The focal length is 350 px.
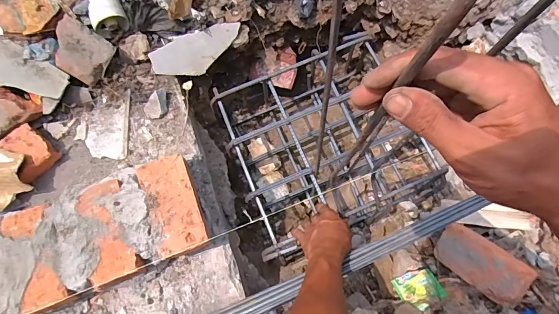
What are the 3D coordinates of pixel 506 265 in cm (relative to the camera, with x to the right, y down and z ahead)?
(39.2, 18.8, 61.1)

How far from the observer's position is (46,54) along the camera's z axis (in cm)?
64.8

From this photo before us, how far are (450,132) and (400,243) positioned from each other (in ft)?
1.274

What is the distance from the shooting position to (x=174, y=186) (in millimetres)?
565

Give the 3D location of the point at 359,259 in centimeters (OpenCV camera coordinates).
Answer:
(12.6, 16.0, 55.4)

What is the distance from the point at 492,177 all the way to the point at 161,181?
480mm

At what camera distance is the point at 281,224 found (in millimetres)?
880

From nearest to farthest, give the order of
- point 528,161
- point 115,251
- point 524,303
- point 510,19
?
point 528,161 → point 115,251 → point 524,303 → point 510,19

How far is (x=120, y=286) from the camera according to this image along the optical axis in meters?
0.587

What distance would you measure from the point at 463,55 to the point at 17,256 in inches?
24.70

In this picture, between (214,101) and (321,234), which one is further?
(214,101)

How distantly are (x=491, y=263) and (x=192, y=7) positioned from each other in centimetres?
74.7

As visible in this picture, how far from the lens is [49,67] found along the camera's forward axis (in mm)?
638

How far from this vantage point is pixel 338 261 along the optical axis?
19.56 inches

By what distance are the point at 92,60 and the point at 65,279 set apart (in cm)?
37.8

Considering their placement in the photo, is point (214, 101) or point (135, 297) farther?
point (214, 101)

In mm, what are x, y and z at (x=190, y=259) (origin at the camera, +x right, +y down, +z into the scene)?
(-153, 176, 606)

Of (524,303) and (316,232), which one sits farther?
(524,303)

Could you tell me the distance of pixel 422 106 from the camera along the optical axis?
0.214 m

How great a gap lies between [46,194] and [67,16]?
32.1cm

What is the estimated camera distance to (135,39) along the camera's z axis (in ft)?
2.294

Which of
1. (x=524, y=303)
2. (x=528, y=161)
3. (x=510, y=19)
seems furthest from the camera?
(x=510, y=19)

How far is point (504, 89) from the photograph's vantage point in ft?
0.641
